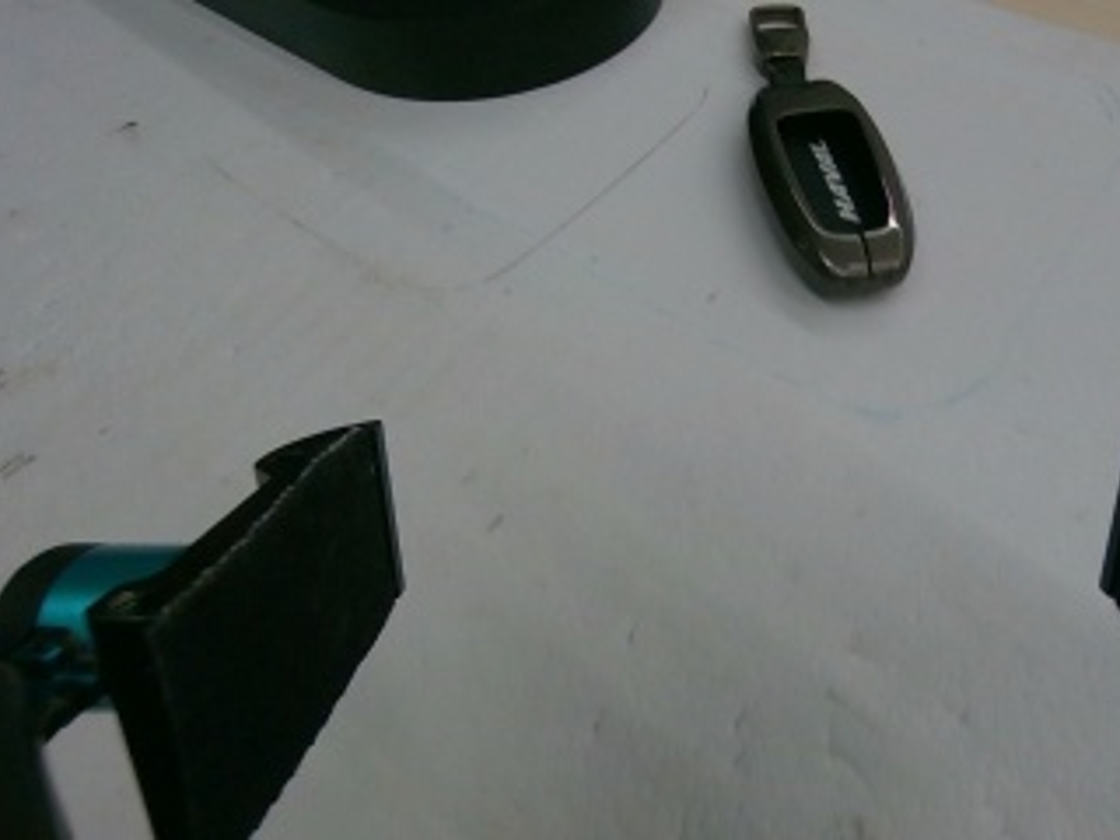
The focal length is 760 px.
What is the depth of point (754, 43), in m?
0.289
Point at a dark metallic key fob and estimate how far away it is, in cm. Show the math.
Pixel: (831, 180)
Edges: (762, 173), (874, 125)
Size in pixels = √((874 − 762)² + (173 − 125)²) = 122 px
Physical size ≈ 3.8 cm
Depth = focal length × physical size ÷ size in pixels = 760 × 3.8 ÷ 122 = 23.7 cm
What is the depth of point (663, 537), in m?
0.176
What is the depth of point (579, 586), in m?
0.171
